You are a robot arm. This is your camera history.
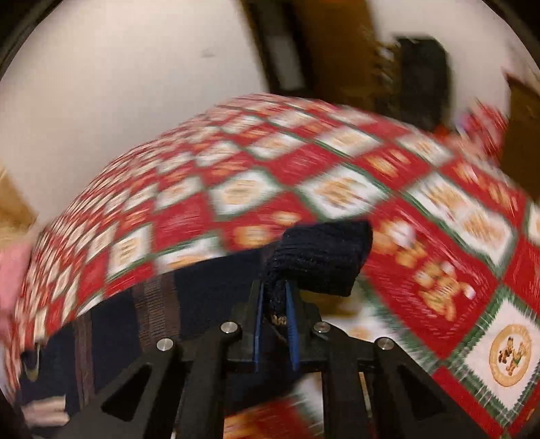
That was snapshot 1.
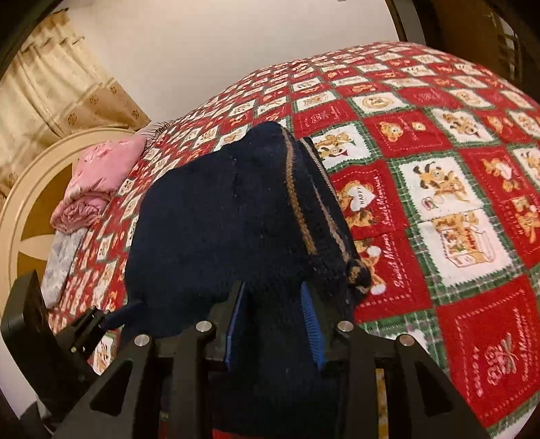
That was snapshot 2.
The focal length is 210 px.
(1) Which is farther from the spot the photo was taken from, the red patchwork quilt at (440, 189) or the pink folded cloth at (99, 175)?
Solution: pink folded cloth
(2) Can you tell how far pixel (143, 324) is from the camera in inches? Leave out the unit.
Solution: 6.2
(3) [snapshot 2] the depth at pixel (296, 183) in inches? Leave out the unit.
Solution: 5.8
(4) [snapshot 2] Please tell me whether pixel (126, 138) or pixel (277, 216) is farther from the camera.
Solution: pixel (126, 138)
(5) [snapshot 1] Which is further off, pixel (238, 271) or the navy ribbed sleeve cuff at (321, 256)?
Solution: pixel (238, 271)
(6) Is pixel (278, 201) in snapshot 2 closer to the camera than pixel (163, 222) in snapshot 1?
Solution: yes
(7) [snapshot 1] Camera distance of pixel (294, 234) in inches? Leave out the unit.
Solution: 5.2
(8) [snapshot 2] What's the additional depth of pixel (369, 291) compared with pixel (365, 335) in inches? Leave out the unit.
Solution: 2.3
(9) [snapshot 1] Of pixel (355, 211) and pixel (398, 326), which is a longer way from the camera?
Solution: pixel (355, 211)
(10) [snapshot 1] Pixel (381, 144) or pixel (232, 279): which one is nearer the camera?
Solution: pixel (232, 279)
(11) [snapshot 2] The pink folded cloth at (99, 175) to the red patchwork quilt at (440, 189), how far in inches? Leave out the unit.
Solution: 40.7
